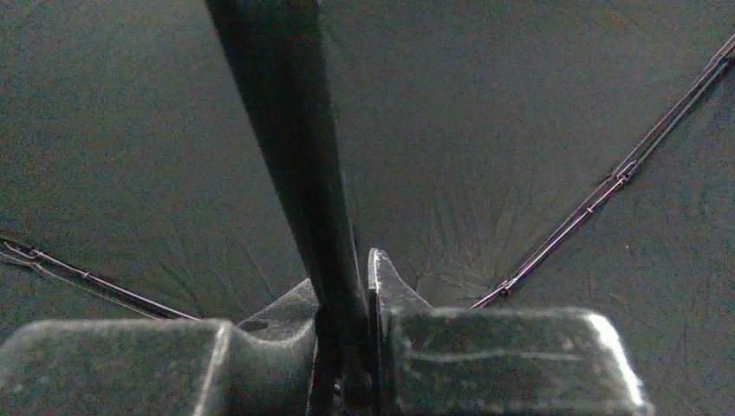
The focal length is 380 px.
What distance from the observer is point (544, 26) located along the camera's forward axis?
14.48 inches

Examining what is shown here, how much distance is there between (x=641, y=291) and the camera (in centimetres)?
29.0

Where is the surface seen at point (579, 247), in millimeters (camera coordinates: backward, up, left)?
(-309, -34, -170)

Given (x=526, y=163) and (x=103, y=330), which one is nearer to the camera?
(x=103, y=330)

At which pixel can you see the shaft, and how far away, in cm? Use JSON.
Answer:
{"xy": [299, 173], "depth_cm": 5.7}

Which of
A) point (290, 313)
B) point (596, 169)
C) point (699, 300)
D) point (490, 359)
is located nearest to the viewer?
point (490, 359)

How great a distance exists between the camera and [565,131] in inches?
13.52

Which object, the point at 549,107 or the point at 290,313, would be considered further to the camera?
the point at 549,107

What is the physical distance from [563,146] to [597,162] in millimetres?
33

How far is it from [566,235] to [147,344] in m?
0.336

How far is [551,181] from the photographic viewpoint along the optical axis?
333mm

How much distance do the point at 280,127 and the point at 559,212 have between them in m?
0.324

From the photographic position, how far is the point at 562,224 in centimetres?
31.9

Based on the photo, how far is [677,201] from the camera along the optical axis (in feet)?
1.005

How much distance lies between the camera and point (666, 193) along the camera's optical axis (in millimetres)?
310

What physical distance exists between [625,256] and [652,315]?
4.7 centimetres

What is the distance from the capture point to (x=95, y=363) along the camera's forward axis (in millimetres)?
31

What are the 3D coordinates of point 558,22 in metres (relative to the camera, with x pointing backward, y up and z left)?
(-0.368, 0.182, -0.182)
